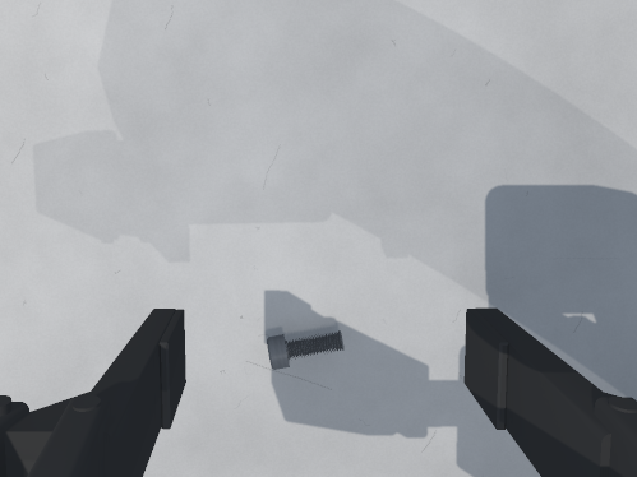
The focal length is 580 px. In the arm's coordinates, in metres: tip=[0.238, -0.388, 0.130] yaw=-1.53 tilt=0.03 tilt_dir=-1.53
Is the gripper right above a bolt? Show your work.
Bolt: at (300, 347)
Going straight down, the gripper lands at: (302, 271)
Offset right in the image ≈ -0.002 m
Offset up in the image ≈ -0.028 m
Image right, in the arm's axes = (cos(yaw), sin(yaw)) = (cos(-1.53), sin(-1.53)) = (0.041, -0.999)
Image up, in the arm's axes = (-sin(yaw), cos(yaw)) = (0.999, 0.041)
Move = offset right × image right + offset up × image up = -0.002 × (0.041, -0.999) + (-0.028) × (0.999, 0.041) = (-0.028, 0.001) m
New position = tip + move = (0.238, -0.388) + (-0.028, 0.001) = (0.210, -0.387) m
Length of the move = √((-0.028)² + 0.001²) = 0.028 m
Lined up (within 0.02 m)? 0.028 ≥ 0.02, so no
